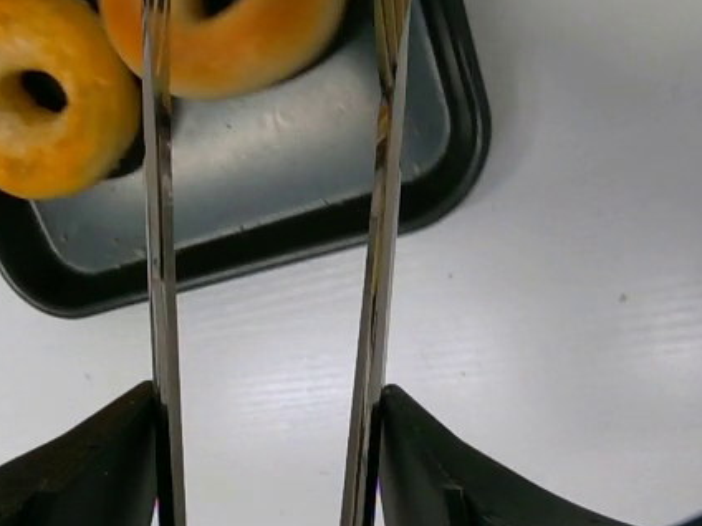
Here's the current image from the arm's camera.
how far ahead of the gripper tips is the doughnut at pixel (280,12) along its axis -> 142 mm
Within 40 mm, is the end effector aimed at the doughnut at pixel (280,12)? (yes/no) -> yes
